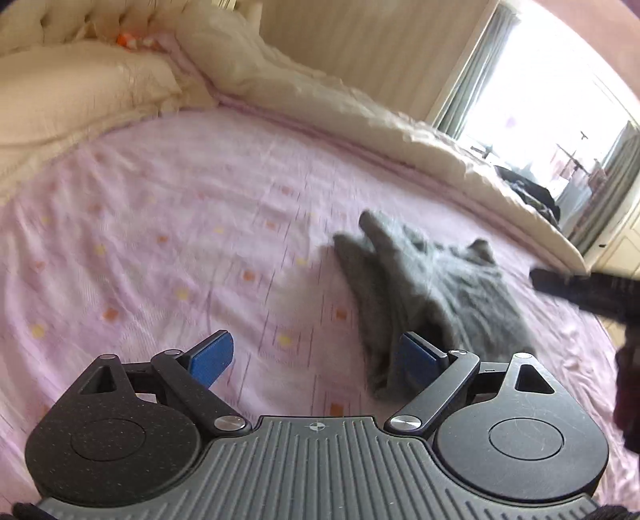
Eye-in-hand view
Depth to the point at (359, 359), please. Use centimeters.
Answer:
21.4 cm
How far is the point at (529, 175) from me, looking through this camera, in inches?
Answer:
85.0 in
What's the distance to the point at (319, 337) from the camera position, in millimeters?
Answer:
216 mm
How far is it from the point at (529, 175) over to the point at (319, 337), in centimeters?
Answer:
292.3 cm
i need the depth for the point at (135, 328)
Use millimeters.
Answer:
161 mm
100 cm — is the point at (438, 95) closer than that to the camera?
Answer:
no
